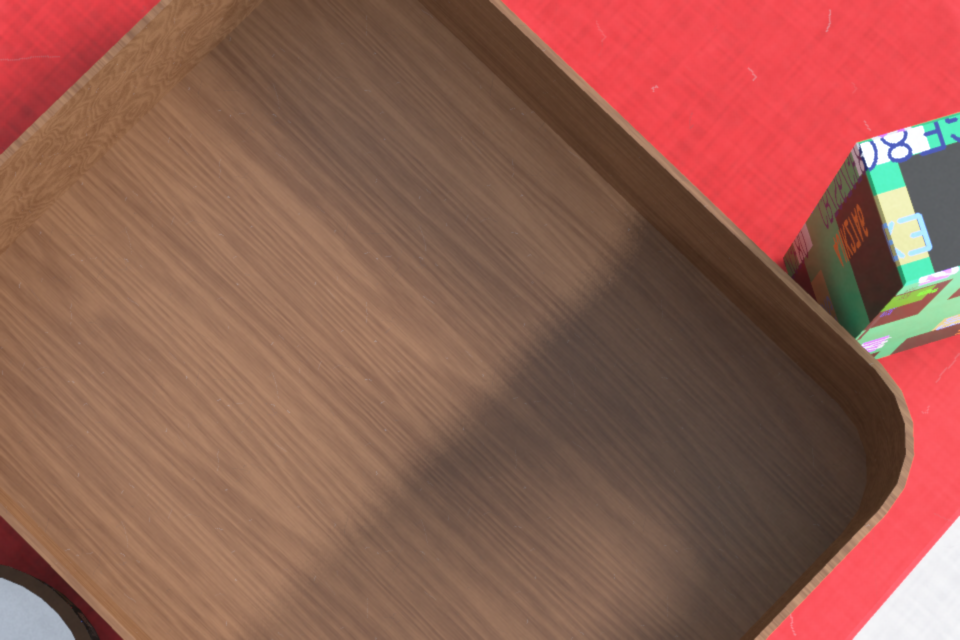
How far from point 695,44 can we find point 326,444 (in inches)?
6.92

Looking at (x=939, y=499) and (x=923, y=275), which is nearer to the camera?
(x=923, y=275)

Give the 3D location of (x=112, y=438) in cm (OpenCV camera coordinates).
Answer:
(-11.5, 3.7, 89.4)

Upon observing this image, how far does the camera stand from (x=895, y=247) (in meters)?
0.738

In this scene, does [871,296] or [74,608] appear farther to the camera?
[74,608]

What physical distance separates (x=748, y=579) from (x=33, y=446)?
0.228 metres

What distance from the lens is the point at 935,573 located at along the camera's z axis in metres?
1.524

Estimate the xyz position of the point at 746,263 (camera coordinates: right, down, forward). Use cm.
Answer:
(7.9, -1.7, 84.4)

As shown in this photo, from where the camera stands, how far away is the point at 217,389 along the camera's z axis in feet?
2.943

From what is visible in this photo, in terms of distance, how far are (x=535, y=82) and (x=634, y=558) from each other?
0.497ft

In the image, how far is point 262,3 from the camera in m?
0.917

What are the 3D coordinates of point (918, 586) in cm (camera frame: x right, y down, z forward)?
(23.4, 14.2, 152.3)

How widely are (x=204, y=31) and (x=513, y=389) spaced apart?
5.83 inches

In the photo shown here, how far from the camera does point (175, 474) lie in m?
0.893

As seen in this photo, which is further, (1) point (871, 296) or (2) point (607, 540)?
(2) point (607, 540)

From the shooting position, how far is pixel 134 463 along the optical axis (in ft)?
2.930

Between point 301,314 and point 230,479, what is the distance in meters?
0.057

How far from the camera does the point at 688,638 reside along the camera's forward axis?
0.886 meters

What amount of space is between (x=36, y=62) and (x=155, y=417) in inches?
4.82

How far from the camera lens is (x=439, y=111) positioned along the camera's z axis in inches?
35.90

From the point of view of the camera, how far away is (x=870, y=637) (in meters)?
1.518
